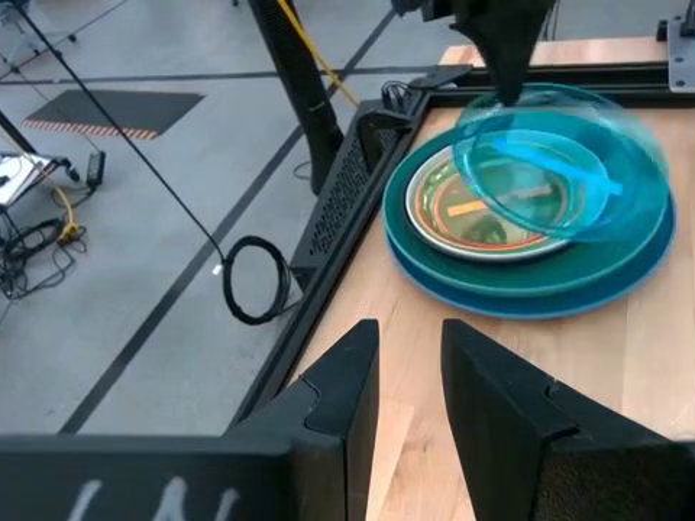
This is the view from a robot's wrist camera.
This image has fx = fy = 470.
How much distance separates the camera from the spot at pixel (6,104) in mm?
approx. 3660mm

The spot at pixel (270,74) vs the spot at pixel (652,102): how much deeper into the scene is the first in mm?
approx. 2430mm

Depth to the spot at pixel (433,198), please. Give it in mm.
approx. 462mm

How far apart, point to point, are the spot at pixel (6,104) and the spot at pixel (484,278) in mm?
approx. 4400mm

